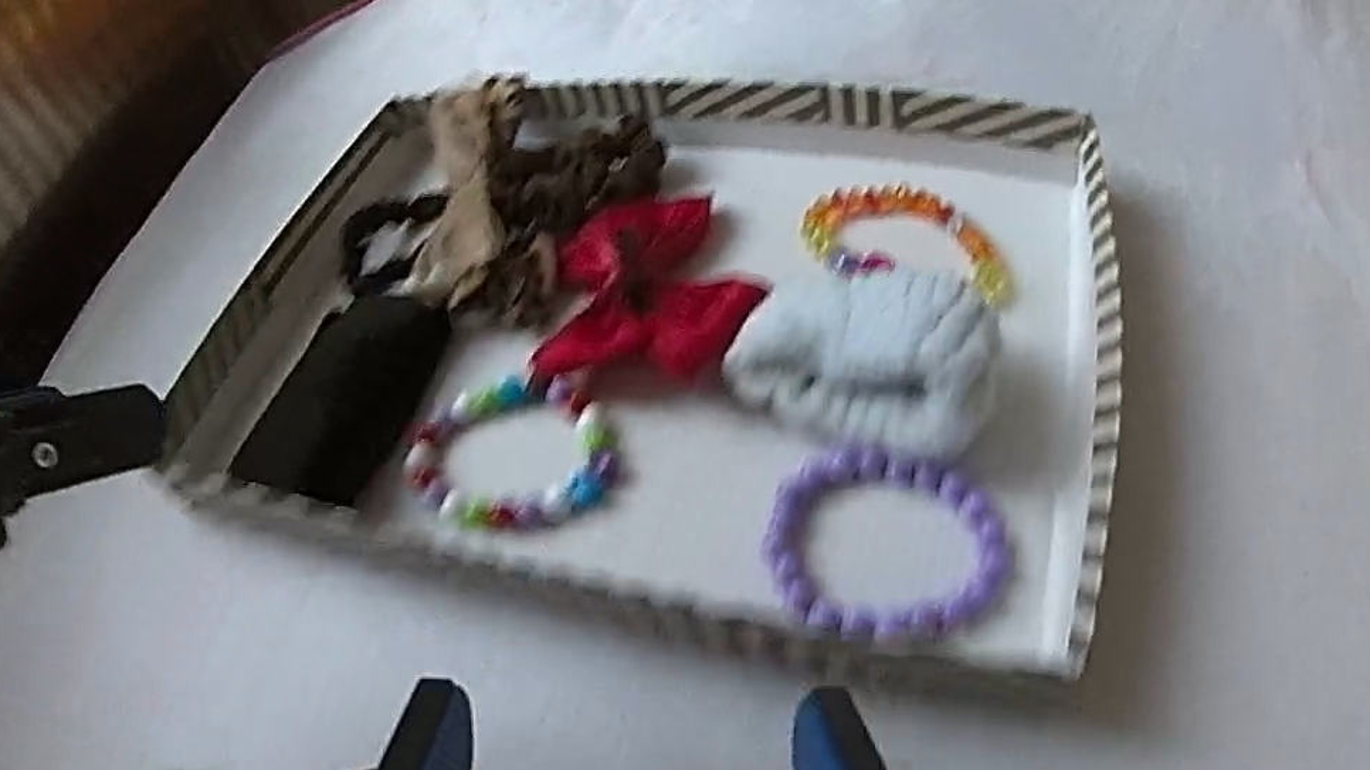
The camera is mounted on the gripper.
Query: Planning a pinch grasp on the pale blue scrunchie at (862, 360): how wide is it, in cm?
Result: 5.3 centimetres
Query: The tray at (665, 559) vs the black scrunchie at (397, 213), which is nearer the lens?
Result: The tray
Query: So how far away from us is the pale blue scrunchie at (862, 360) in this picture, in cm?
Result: 24.2 centimetres
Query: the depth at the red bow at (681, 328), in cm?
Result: 27.3 centimetres
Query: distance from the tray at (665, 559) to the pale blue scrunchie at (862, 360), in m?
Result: 0.083 metres
